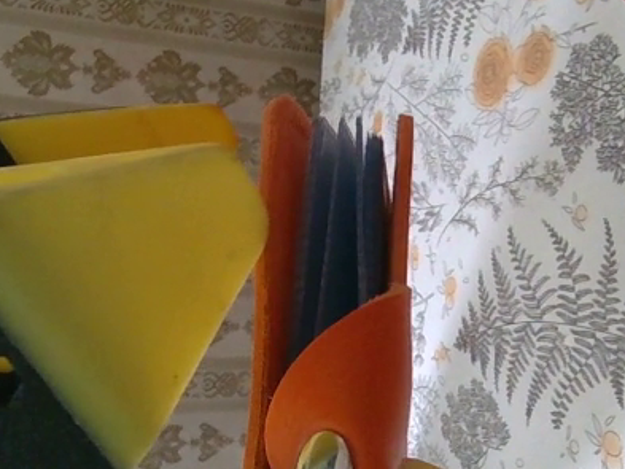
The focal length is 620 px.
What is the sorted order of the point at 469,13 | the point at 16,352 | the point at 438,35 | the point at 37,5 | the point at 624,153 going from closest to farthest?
the point at 16,352, the point at 624,153, the point at 469,13, the point at 438,35, the point at 37,5

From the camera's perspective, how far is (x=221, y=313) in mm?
82

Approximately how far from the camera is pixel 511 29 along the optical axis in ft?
1.096

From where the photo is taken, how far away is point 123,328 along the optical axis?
0.230ft

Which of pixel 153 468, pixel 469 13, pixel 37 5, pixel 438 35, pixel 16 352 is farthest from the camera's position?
pixel 153 468

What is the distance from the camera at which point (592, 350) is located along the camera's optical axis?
0.846 feet

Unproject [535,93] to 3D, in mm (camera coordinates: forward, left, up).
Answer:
(309, -113, 72)

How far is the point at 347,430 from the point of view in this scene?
6.7 centimetres

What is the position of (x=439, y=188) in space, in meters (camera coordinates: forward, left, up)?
(0.407, -0.084, 0.030)

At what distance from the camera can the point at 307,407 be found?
0.070m

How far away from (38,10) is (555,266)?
24.70 inches

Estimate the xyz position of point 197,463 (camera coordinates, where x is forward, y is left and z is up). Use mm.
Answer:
(752, 137, -276)

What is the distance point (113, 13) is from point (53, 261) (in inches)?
28.27

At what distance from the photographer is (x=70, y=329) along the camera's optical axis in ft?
0.217

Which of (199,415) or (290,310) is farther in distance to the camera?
(199,415)

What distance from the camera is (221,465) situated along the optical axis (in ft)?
2.492

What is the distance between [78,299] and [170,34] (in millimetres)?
715

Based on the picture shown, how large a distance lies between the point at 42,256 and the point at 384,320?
0.126 ft

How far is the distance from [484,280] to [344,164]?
0.267m

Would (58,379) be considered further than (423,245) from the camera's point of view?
No

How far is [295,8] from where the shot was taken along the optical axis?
30.13 inches

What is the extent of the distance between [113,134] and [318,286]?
10.6 cm

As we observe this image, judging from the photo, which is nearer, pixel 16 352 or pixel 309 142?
pixel 16 352
